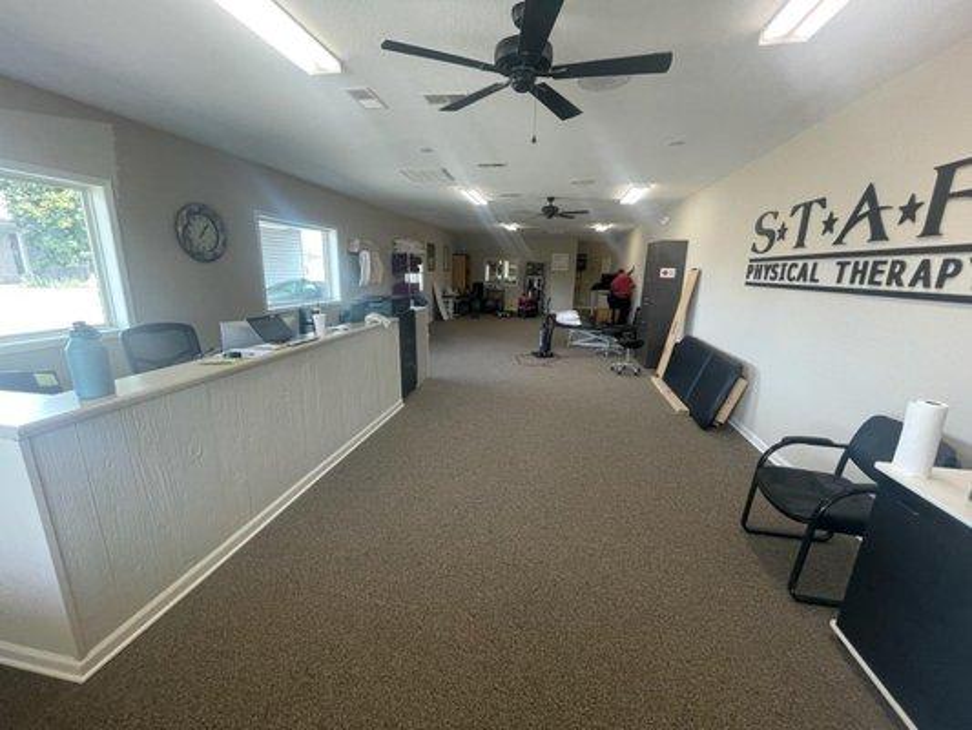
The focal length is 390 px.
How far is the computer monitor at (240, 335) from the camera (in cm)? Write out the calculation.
Endpoints: (220, 340), (262, 340)
Actual size ≈ 27.2 cm
Apparent size = 262 - 220 = 42 px
Depth = focal length * actual size / apparent size = 390 * 27.2 / 42 = 252.6 cm
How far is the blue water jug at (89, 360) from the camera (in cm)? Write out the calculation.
Endpoints: (79, 321), (95, 400)
Actual size ≈ 29.7 cm
Apparent size = sqrt((95 - 79)^2 + (400 - 321)^2) = 81 px
Depth = focal length * actual size / apparent size = 390 * 29.7 / 81 = 143.0 cm
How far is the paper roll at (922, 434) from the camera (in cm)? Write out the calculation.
Endpoints: (931, 400), (911, 476)
Actual size ≈ 28.2 cm
Apparent size = sqrt((931 - 911)^2 + (476 - 400)^2) = 79 px
Depth = focal length * actual size / apparent size = 390 * 28.2 / 79 = 139.2 cm
